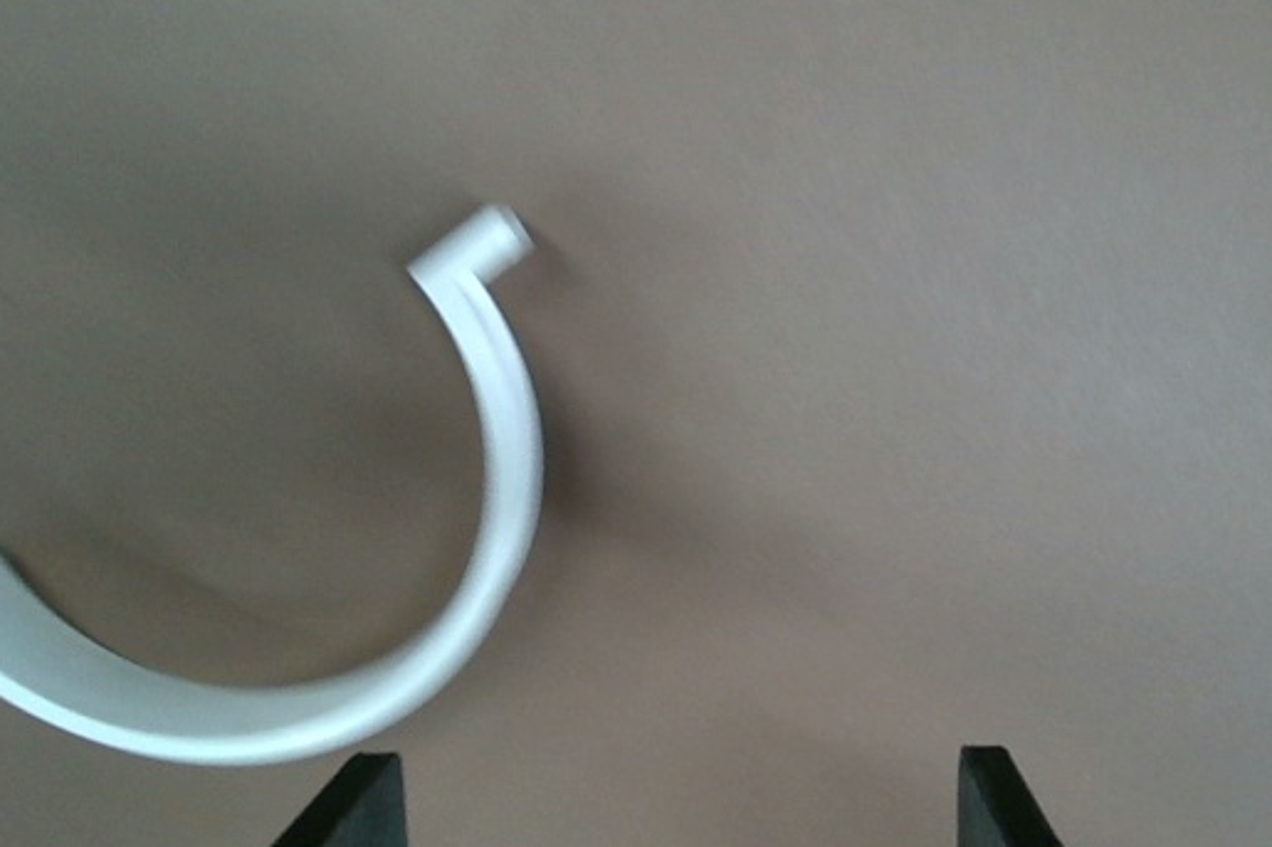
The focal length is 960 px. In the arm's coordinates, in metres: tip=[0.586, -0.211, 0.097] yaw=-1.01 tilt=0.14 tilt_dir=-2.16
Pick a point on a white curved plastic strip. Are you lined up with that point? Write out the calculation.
White curved plastic strip: at (11, 645)
Going straight down, the gripper lands at: (687, 555)
Offset right in the picture: about -0.173 m
Offset up in the picture: about -0.012 m
Picture right, in the arm's axes = (cos(yaw), sin(yaw)) = (cos(-1.01), sin(-1.01)) = (0.532, -0.847)
Picture up, in the arm's axes = (-sin(yaw), cos(yaw)) = (0.847, 0.532)
Move = offset right * picture right + offset up * picture up = -0.173 * (0.532, -0.847) + (-0.012) * (0.847, 0.532) = (-0.102, 0.140) m
Target = tip + move = (0.586, -0.211) + (-0.102, 0.140) = (0.484, -0.071) m
Length of the move = sqrt((-0.102)^2 + 0.140^2) = 0.173 m
Lined up (within 0.02 m)? 0.173 >= 0.02, so no
